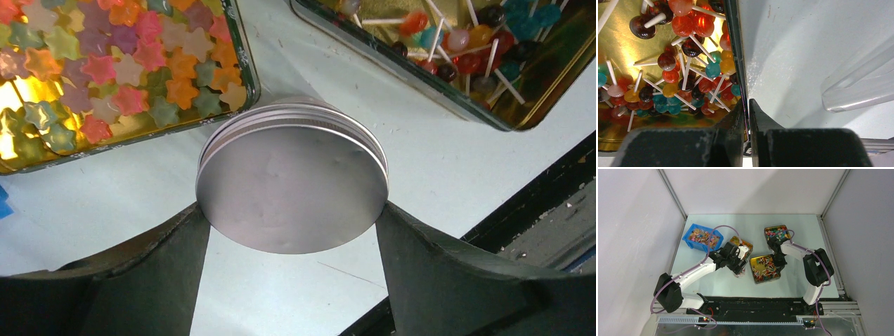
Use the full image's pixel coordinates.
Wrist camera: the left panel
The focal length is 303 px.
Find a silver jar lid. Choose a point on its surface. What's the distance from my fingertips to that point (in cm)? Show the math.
Where the fingertips would meet: pixel (294, 204), depth ~ 14.9 cm
Silver jar lid: pixel (292, 175), depth ~ 11.5 cm
Forward = object depth - fingertip depth = 11.5 - 14.9 = -3.4 cm
Right of the fingertips ~ 0.0 cm
Down from the fingertips ~ -1.5 cm
Distance = sqrt(forward**2 + right**2 + down**2) = sqrt((-3.4)**2 + 0.0**2 + (-1.5)**2) = 3.7 cm
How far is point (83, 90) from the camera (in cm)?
21.0
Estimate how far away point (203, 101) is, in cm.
21.6
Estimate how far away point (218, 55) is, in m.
0.21
